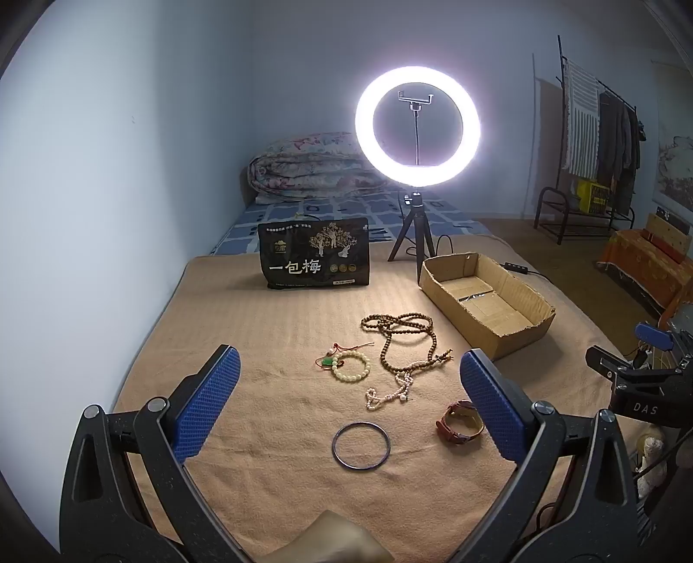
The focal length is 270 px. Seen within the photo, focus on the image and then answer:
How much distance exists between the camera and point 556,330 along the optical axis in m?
0.410

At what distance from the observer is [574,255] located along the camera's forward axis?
4.532ft

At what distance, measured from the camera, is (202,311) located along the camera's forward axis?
511mm

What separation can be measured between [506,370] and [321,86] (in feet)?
5.653

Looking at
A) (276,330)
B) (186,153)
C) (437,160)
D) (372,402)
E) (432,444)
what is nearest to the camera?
(432,444)

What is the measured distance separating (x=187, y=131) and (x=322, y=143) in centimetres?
66.9

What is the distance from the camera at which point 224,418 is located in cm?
30.3

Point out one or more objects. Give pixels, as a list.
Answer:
- pale bead bracelet (352, 366)
- wooden bead strand (401, 342)
- thin bangle (362, 445)
- pearl strand (389, 397)

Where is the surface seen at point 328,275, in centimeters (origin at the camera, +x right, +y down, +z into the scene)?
(-4.0, 0.2, 57.3)

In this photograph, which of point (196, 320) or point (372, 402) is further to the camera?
point (196, 320)

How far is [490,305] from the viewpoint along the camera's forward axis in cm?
49.5

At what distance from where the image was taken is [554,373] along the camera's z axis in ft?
1.070

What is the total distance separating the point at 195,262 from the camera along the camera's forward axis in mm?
668

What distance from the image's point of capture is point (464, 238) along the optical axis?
2.627ft

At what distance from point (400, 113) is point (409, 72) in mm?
95

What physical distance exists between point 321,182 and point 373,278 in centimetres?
79.8

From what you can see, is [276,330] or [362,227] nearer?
[276,330]

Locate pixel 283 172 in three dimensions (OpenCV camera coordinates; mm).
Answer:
(-305, -484, 1182)
